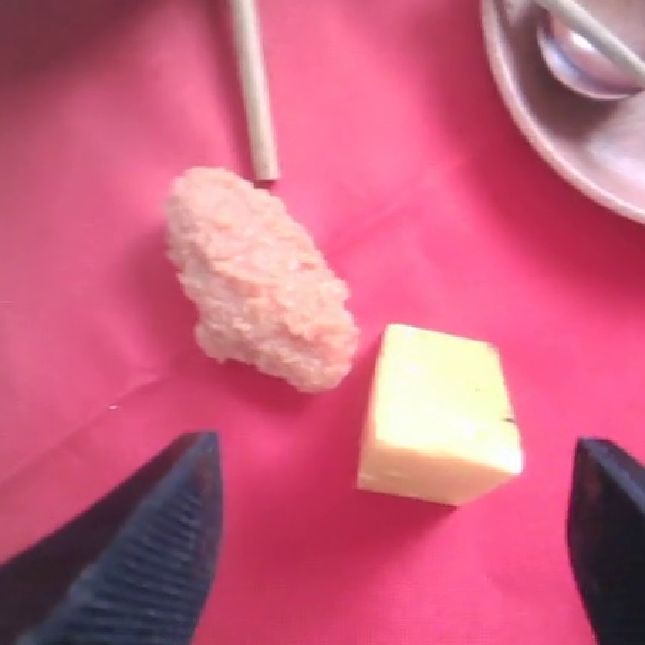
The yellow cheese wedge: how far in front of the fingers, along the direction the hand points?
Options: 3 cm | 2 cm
3 cm

